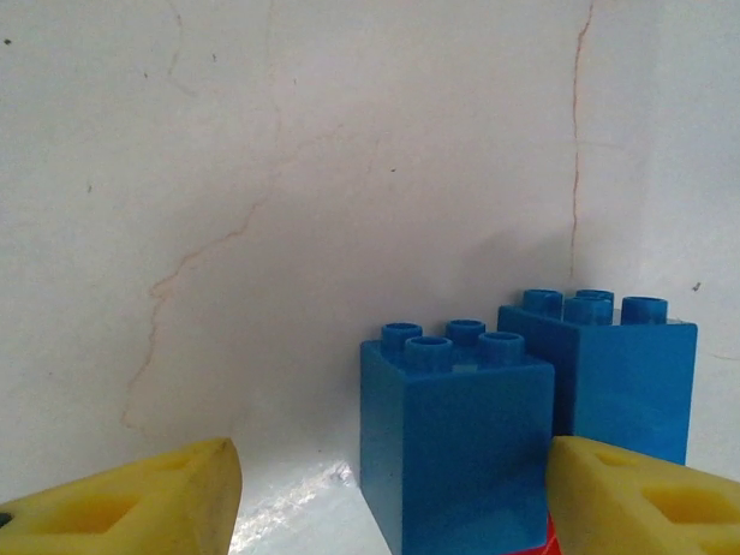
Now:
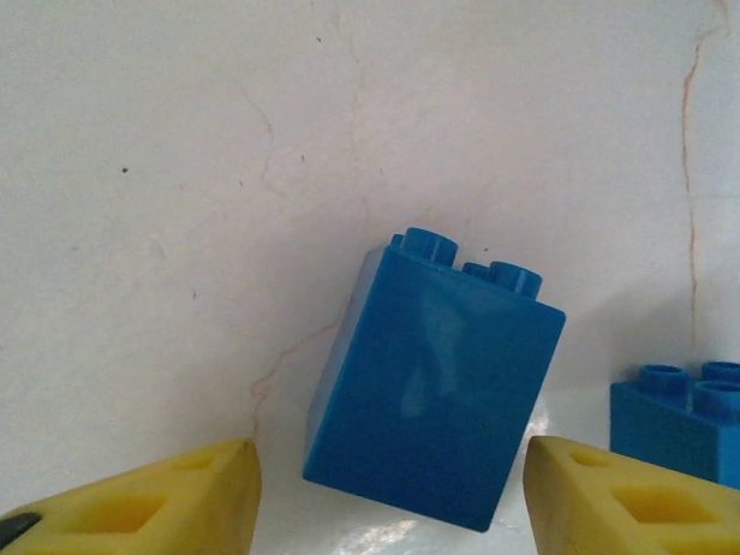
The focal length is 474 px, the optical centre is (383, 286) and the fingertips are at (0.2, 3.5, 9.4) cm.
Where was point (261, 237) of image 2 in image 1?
[165, 135]
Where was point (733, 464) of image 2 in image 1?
[590, 356]
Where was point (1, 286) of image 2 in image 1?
out of view
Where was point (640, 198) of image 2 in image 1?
[535, 140]
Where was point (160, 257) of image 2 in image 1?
[49, 145]
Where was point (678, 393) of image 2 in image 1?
[554, 307]
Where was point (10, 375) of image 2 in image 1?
out of view
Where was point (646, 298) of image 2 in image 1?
[534, 231]
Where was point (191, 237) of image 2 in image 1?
[87, 127]
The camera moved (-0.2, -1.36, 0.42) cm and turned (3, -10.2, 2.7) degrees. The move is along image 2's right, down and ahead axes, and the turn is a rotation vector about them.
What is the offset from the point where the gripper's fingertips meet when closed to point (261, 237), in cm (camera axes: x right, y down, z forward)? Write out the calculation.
Same point in image 1: (165, 135)
Lens distortion: small
With the camera's turn undone = (165, 135) rotated by (-3, 10.2, -2.7) degrees = (257, 178)
Parallax in y = 178 - 237 = -59 px
Pixels from centre = 178 - 286 = -108 px
Depth = (focal length × move down - pixels from centre × move ahead) / parallax = (474 × (-1.36) - (-108) × 0.42) / (-59) = (-644.64 - (-45.36)) / (-59) = -599.28 / (-59) = 10.2 cm
Right of the camera = (x - centre x) × depth / focal length = (261 - 383) × 10.2 / 474 = -2.6 cm
Down from the camera = (y - centre y) × depth / focal length = (237 - 286) × 10.2 / 474 = -1.1 cm
From the fingertips = (right, down, depth) - fingertips = (-2.6, -1.1, 10.2) - (0.2, 3.5, 9.4) = (-2.8, -4.6, 0.8) cm
Between the fingers? no
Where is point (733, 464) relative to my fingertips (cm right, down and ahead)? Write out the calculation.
Same point in image 1: (590, 356)
Lens distortion: small
With the camera's turn undone = (590, 356) rotated by (-3, 10.2, -2.7) degrees = (707, 377)
Parallax in y = 377 - 464 = -87 px
Pixels from centre = 377 - 286 = 91 px
Depth = (focal length × move down - pixels from centre × move ahead) / parallax = (474 × (-1.36) - 91 × 0.42) / (-87) = (-644.64 - 38.22) / (-87) = -682.86 / (-87) = 7.8 cm
Right of the camera = (x - centre x) × depth / focal length = (733 - 383) × 7.8 / 474 = 5.8 cm
Down from the camera = (y - centre y) × depth / focal length = (464 - 286) × 7.8 / 474 = 2.9 cm
From the fingertips = (right, down, depth) - fingertips = (5.8, 2.9, 7.8) - (0.2, 3.5, 9.4) = (5.6, -0.6, -1.6) cm
Between the fingers? no
